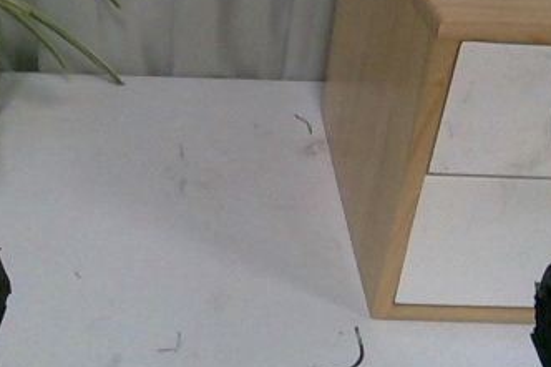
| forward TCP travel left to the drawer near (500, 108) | 0.219 m |
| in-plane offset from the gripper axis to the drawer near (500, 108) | right: 0.146 m; down: 0.097 m |
